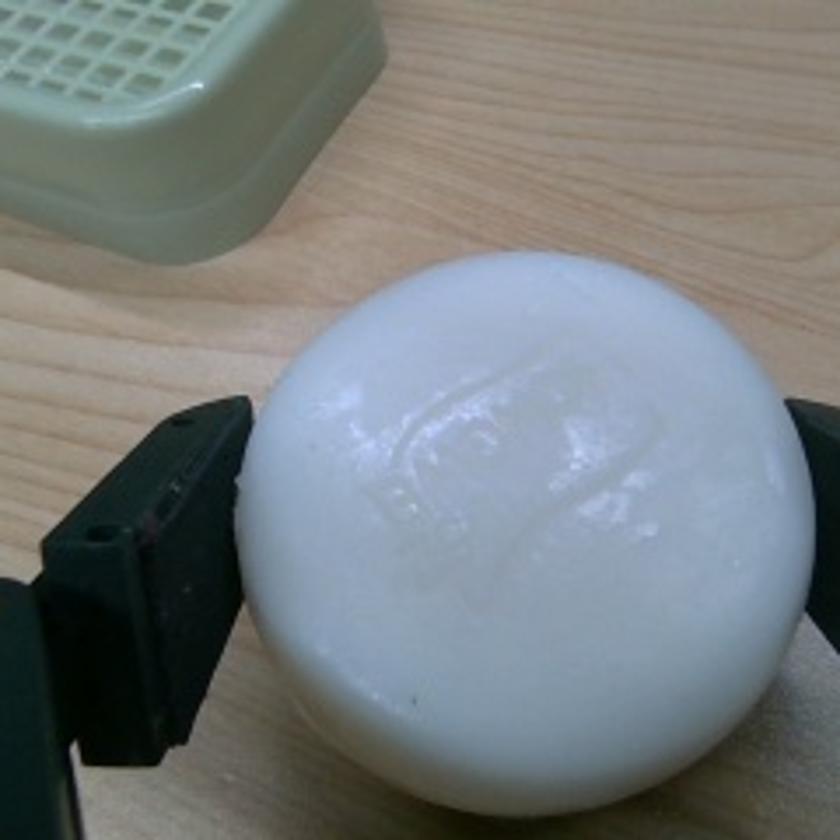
A straight line from the soap dish at column 127, row 120 to the round white soap bar at column 526, row 512 would be 10 centimeters long.
Of the two, the round white soap bar at column 526, row 512 and the soap dish at column 127, row 120, the one nearest the camera is the round white soap bar.
The round white soap bar at column 526, row 512 has a width of 5 centimeters.
